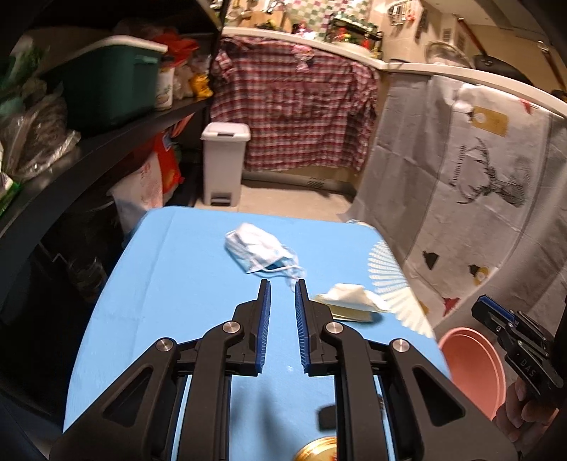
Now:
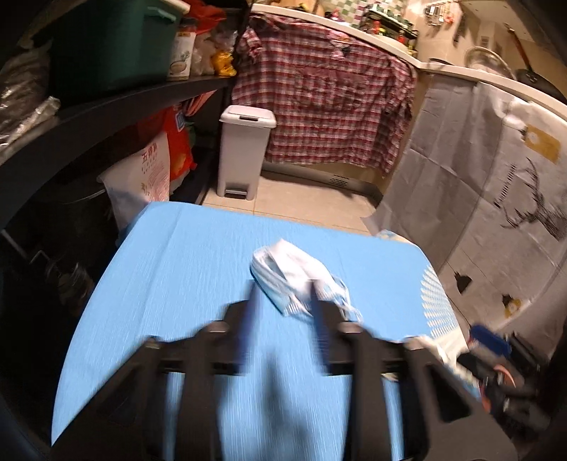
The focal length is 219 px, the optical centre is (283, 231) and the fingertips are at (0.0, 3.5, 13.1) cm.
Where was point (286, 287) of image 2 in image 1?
[248, 253]
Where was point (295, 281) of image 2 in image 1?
[254, 248]
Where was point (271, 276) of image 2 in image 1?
[238, 247]
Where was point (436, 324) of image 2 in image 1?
[382, 284]
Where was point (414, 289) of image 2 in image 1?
[362, 259]
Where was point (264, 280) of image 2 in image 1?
[233, 251]
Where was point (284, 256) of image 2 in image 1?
[245, 233]
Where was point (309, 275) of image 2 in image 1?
[264, 244]
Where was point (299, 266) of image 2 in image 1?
[257, 239]
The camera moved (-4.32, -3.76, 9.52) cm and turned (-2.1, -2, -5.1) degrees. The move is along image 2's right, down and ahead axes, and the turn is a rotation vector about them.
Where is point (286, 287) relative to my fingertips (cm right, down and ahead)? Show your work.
In image 1: (248, 253)
Lens distortion: small
Without the rotation = (248, 253) rotated by (2.1, 2, 5.1) degrees = (254, 242)
Parallax in y = 242 − 287 = -45 px
Pixels from centre = 242 − 231 = 11 px
Depth = (focal length × move down − pixels from centre × move ahead) / parallax = (219 × (-3.76) − 11 × 9.52) / (-45) = (-823.44 − 104.72) / (-45) = -928.16 / (-45) = 20.6 cm
Right of the camera = (x − centre x) × depth / focal length = (286 − 283) × 20.6 / 219 = 0.3 cm
Down from the camera = (y − centre y) × depth / focal length = (287 − 231) × 20.6 / 219 = 5.3 cm
Offset = (right, down, depth) − fingertips = (0.3, 5.3, 20.6) − (0.0, 3.5, 13.1) = (0.3, 1.8, 7.5) cm
If I closed now, would that point be between the fingertips? no
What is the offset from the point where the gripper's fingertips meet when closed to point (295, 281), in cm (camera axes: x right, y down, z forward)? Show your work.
In image 1: (254, 248)
Lens distortion: small
Without the rotation = (254, 248) rotated by (2.1, 2, 5.1) degrees = (261, 238)
Parallax in y = 238 − 281 = -43 px
Pixels from centre = 238 − 231 = 7 px
Depth = (focal length × move down − pixels from centre × move ahead) / parallax = (219 × (-3.76) − 7 × 9.52) / (-43) = (-823.44 − 66.64) / (-43) = -890.08 / (-43) = 20.7 cm
Right of the camera = (x − centre x) × depth / focal length = (295 − 283) × 20.7 / 219 = 1.1 cm
Down from the camera = (y − centre y) × depth / focal length = (281 − 231) × 20.7 / 219 = 4.7 cm
Offset = (right, down, depth) − fingertips = (1.1, 4.7, 20.7) − (0.0, 3.5, 13.1) = (1.1, 1.2, 7.6) cm
If I closed now, would that point be between the fingertips? no
